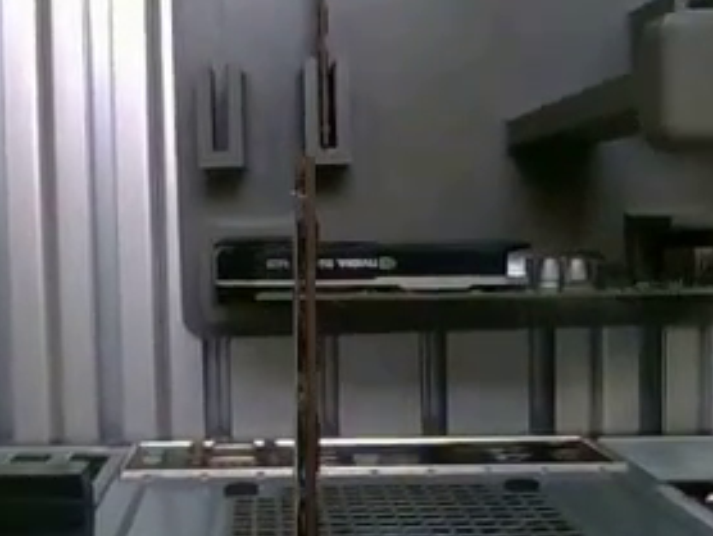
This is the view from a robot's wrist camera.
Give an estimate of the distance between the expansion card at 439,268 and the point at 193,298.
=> Looks like 10.4 centimeters.
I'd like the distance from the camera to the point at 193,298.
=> That's 35.6 centimeters.
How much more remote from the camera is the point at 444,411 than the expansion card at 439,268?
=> By about 8.0 centimeters.
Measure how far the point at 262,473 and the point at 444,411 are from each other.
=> roughly 8.5 centimeters
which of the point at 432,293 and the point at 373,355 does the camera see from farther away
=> The point at 373,355, by depth.
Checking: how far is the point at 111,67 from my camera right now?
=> It's roughly 35.4 centimeters from the lens.
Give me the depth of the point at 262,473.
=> It's roughly 31.3 centimeters from the lens.
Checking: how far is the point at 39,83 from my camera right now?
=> Depth: 35.2 centimeters.
